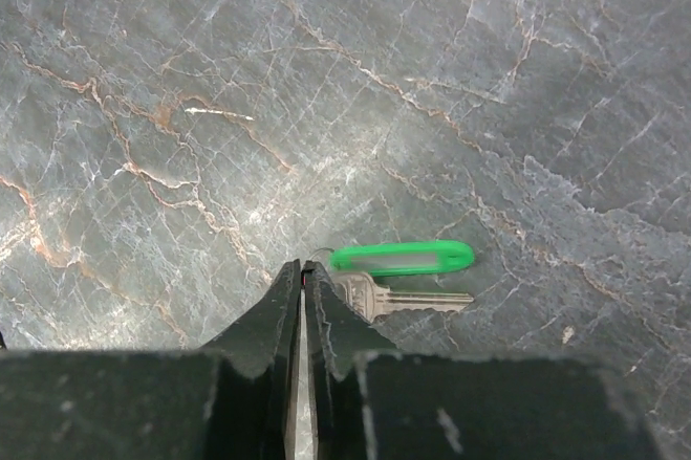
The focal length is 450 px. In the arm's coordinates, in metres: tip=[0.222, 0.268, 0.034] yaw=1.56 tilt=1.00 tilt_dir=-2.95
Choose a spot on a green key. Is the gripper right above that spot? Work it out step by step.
Green key: at (401, 258)
Where the gripper would land: (324, 268)
Gap right in the picture ≈ 0.030 m
Gap up in the picture ≈ 0.004 m
Picture right, in the arm's axes = (cos(yaw), sin(yaw)) = (cos(1.56), sin(1.56)) = (0.011, 1.000)
Picture up, in the arm's axes = (-sin(yaw), cos(yaw)) = (-1.000, 0.011)
Move = gap right × picture right + gap up × picture up = 0.030 × (0.011, 1.000) + 0.004 × (-1.000, 0.011) = (-0.004, 0.030) m
New position = tip + move = (0.222, 0.268) + (-0.004, 0.030) = (0.218, 0.298) m
Distance to move = √((-0.004)² + 0.030²) = 0.030 m
Lined up (within 0.02 m)? 0.030 ≥ 0.02, so no
